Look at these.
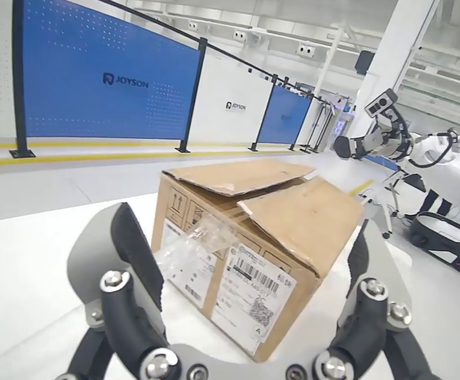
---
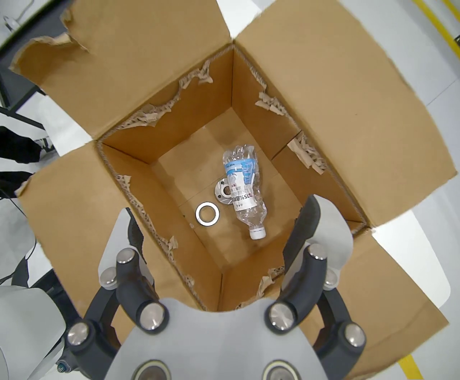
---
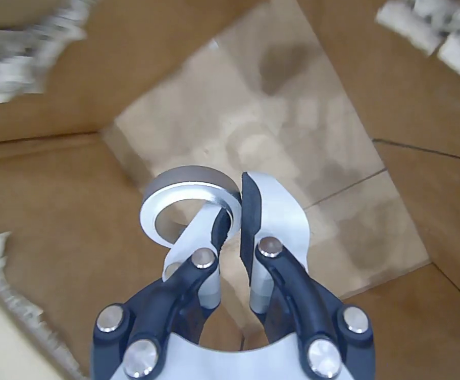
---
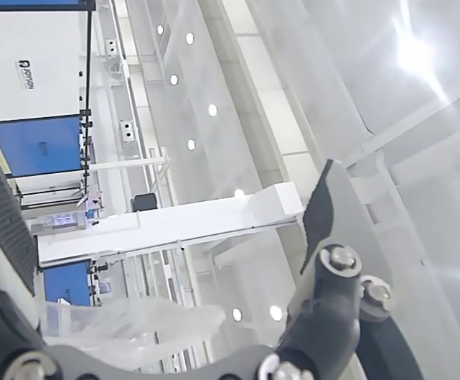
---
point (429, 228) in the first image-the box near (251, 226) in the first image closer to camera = The box near (251, 226) in the first image
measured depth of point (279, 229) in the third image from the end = 1.2 ft
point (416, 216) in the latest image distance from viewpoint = 16.2 ft
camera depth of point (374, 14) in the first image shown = 15.7 ft
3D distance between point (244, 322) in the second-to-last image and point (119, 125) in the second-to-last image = 0.9 ft
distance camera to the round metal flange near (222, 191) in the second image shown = 1.2 ft
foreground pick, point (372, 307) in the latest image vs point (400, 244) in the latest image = Point (372, 307) in the latest image
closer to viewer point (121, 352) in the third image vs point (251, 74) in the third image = Point (121, 352) in the third image
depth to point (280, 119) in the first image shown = 12.9 ft
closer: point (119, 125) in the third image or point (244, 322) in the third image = Point (119, 125) in the third image
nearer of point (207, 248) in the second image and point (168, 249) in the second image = Point (168, 249) in the second image
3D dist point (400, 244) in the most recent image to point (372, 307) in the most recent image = 18.4 ft
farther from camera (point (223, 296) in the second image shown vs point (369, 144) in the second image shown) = Point (223, 296) in the second image shown
